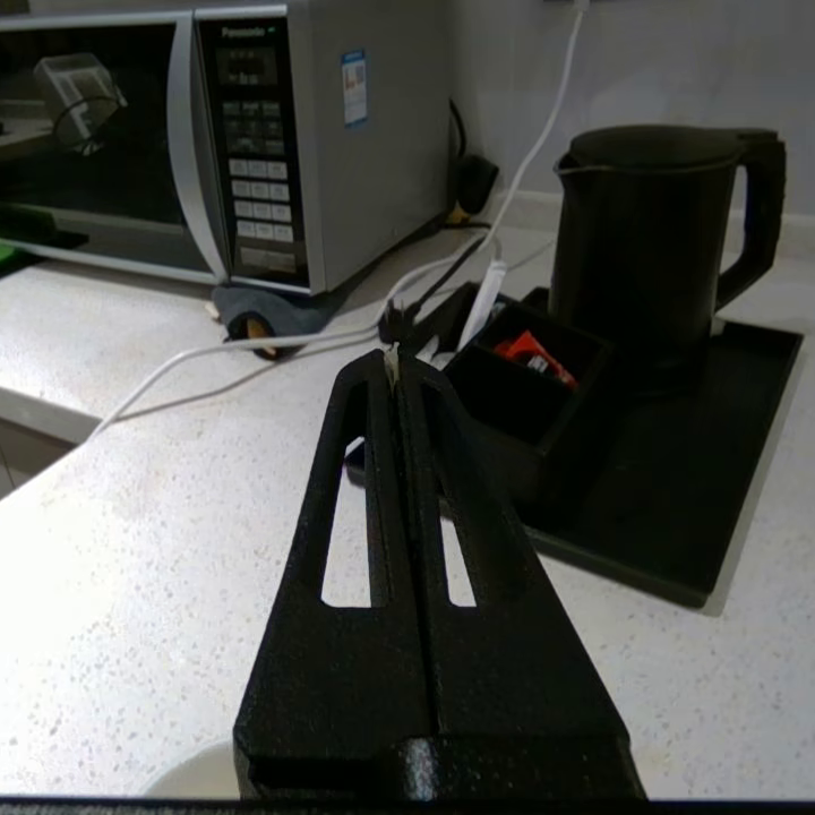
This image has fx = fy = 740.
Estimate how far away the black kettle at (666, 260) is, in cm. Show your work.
Real size ≈ 19.6 cm
Edges: (661, 388), (673, 125)
Apparent size = sqrt((673 - 661)^2 + (388 - 125)^2) = 263 px
Depth = focal length * real size / apparent size = 740 * 19.6 / 263 = 55.1 cm
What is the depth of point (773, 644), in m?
0.39
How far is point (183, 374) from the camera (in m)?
0.67
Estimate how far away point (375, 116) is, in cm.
73.7
